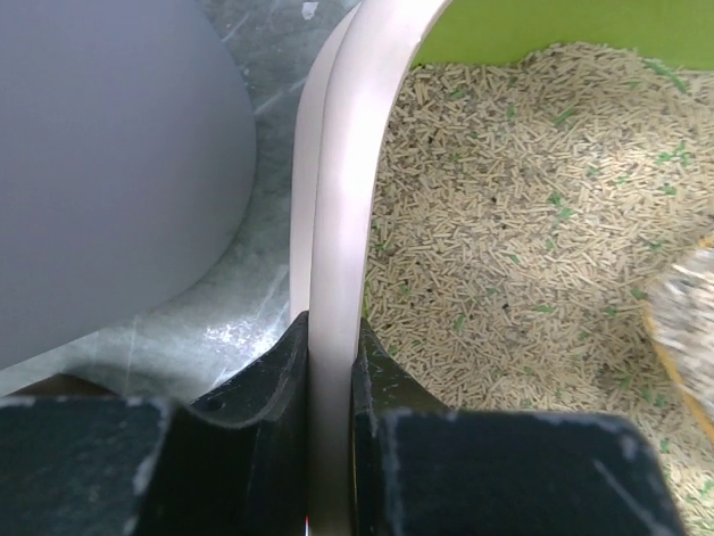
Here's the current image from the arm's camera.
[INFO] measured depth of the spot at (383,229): 0.241 meters
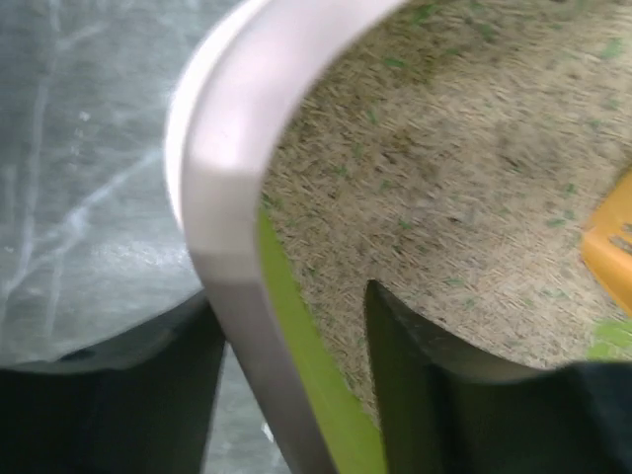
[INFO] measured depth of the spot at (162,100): 0.211 meters
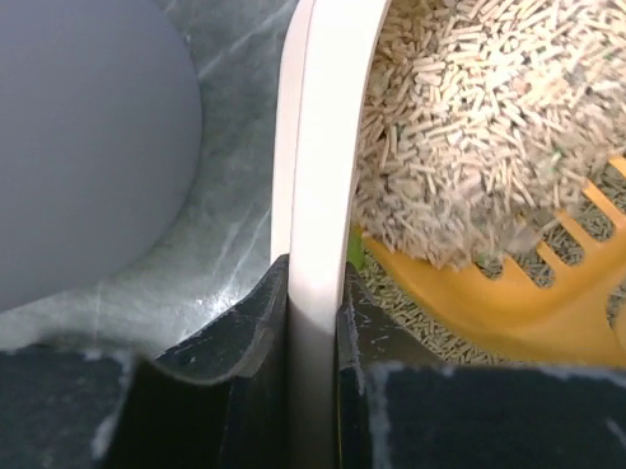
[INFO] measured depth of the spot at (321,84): 0.103 meters
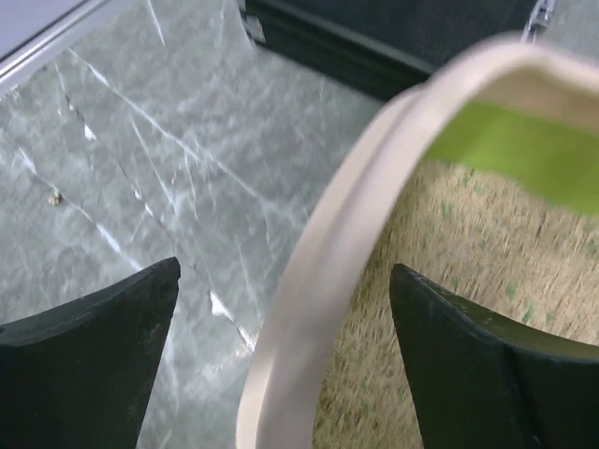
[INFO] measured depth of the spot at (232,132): 0.315 meters
